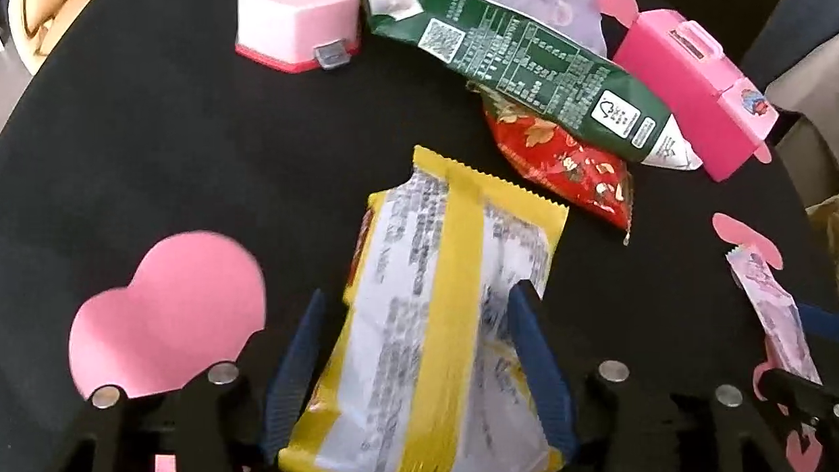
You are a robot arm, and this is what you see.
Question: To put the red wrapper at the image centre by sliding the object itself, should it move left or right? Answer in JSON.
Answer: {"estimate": "left"}

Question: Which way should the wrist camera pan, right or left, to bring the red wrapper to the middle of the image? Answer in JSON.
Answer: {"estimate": "right"}

